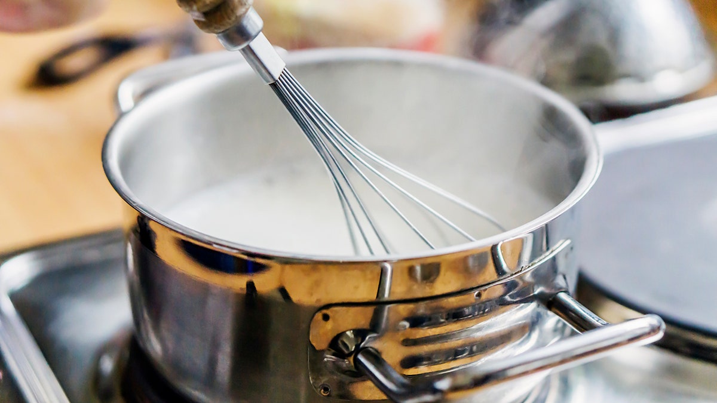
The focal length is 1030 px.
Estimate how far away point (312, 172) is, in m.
0.52
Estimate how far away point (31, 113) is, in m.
0.65
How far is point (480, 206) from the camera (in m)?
0.51
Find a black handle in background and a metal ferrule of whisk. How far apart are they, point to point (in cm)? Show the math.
Black handle in background: at (79, 66), depth: about 69.1 cm
Metal ferrule of whisk: at (254, 46), depth: about 37.5 cm
Gap in the image plane: about 15.3 cm
Depth gap = 69.1 - 37.5 = 31.6 cm
Distance = sqrt(gap in the image plane^2 + depth gap^2) = sqrt(15.3^2 + 31.6^2) = 35.1 cm
